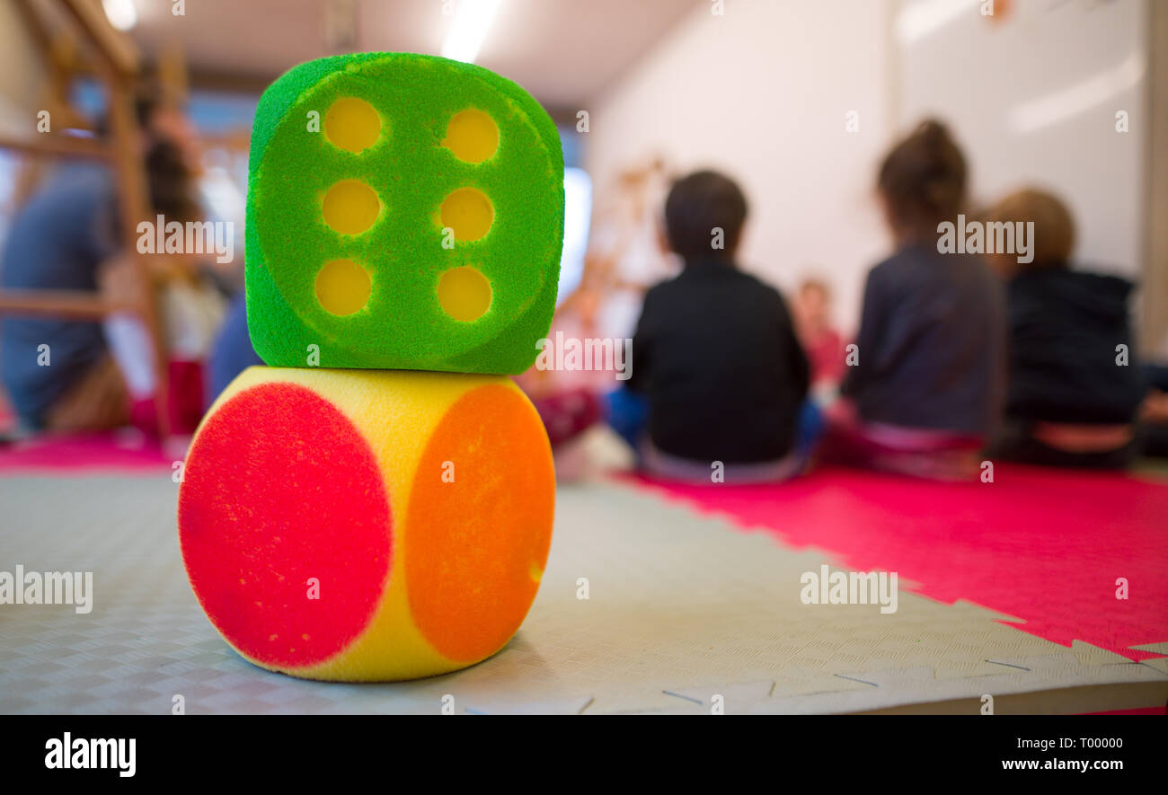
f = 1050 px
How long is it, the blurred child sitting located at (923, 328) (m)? 0.525 m
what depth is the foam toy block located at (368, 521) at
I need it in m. 0.577 m
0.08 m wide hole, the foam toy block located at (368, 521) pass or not no
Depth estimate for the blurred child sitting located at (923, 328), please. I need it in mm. 1531 mm
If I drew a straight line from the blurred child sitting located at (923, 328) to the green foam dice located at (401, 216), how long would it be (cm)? 111.3 cm
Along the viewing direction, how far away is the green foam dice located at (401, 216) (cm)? 59.3 cm
